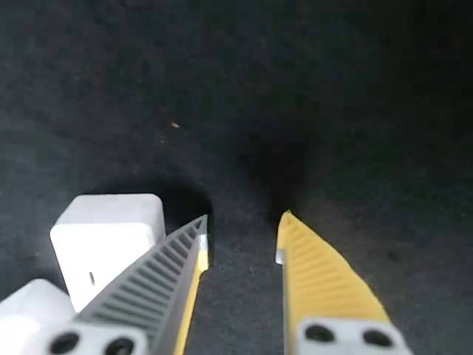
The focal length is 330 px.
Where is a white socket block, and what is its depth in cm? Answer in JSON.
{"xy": [111, 233], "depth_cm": 13.0}
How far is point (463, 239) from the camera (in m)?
0.144
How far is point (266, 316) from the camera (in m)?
0.167
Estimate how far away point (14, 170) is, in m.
0.140
